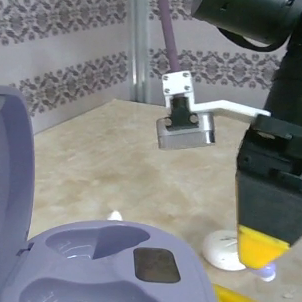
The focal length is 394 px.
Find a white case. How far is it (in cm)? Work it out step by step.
Position in the image: (224, 251)
Edges: (216, 231), (226, 270)
Apparent size = √((226 - 216)² + (270 - 231)²) = 40 px
Actual size ≈ 4.0 cm
Distance from the camera = focal length · actual size / apparent size = 394 · 4.0 / 40 = 39.4 cm
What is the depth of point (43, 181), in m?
0.55
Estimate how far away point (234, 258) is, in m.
0.36
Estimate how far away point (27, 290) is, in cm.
7.2
